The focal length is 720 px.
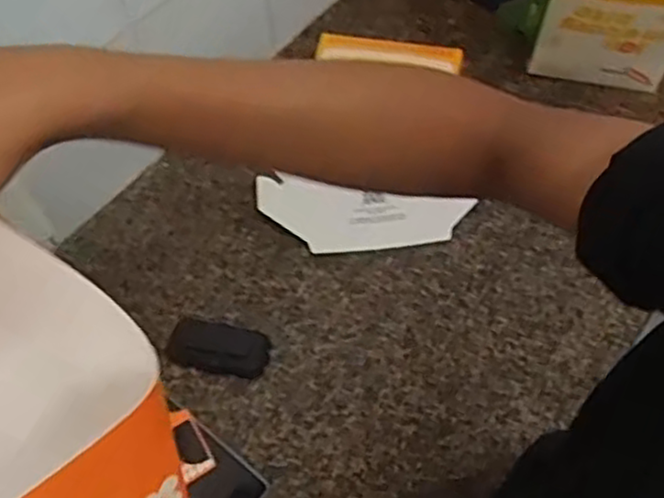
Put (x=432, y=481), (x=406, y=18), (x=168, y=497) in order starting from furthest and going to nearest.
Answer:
(x=406, y=18)
(x=432, y=481)
(x=168, y=497)

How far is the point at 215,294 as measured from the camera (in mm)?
838

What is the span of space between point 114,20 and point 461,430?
0.554 meters

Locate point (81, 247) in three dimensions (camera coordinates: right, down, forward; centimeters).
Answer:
(-29.4, -0.2, 86.5)

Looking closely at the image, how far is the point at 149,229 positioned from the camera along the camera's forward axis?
891 millimetres

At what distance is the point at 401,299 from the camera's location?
82.6 centimetres

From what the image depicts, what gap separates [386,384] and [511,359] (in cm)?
14.0

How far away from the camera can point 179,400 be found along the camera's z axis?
77.7 centimetres

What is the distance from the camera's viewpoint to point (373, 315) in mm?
818

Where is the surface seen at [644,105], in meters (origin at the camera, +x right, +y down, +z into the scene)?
(0.421, -0.193, 0.940)

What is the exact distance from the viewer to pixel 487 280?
2.716 ft

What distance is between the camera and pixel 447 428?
2.467 ft

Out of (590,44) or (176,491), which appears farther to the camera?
(590,44)

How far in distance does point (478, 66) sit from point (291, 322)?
0.466 metres

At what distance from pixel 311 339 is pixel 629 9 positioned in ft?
1.740

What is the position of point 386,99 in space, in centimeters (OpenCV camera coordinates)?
(2.9, -7.8, 37.2)

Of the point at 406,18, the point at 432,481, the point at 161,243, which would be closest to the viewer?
the point at 432,481

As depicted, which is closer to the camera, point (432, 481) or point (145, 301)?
point (432, 481)

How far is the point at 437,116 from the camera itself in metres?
0.381

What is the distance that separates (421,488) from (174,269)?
1.233 feet

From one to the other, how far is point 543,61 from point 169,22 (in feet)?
1.611

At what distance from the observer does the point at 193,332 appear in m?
0.815
